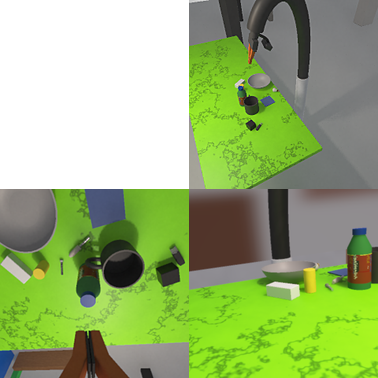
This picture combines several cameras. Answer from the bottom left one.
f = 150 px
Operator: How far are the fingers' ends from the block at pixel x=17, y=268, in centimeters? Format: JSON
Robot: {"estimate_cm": 31.7}
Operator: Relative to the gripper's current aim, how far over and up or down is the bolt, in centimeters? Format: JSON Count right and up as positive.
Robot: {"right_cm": -4.8, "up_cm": 1.4}
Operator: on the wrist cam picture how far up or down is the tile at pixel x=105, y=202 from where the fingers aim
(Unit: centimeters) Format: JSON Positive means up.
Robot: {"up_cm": 14.3}
